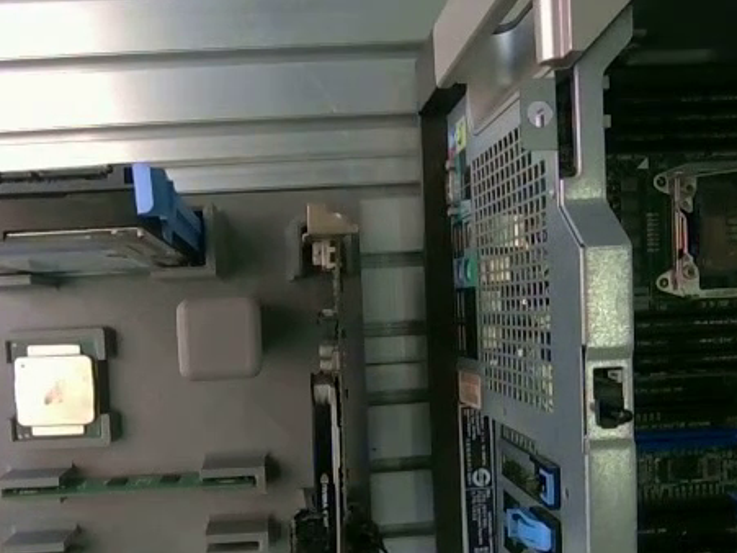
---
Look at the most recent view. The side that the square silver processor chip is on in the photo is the left.
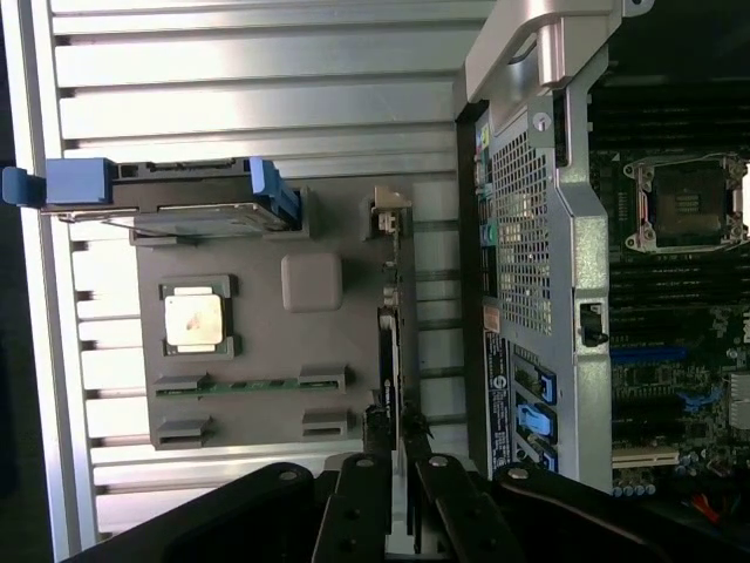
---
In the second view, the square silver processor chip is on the left.
